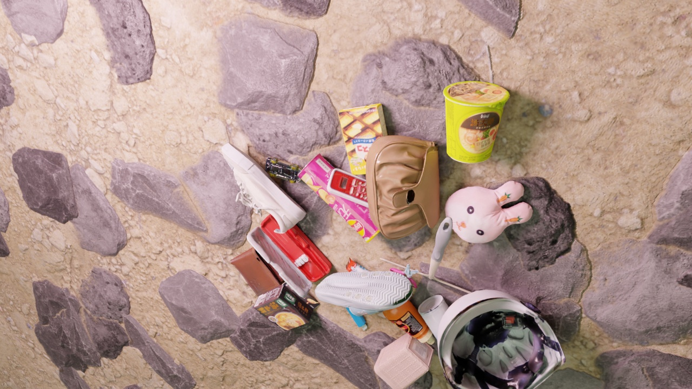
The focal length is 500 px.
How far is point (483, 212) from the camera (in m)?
0.945
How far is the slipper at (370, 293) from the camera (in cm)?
110.9
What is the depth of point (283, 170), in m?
1.103
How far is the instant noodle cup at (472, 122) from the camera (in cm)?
89.1
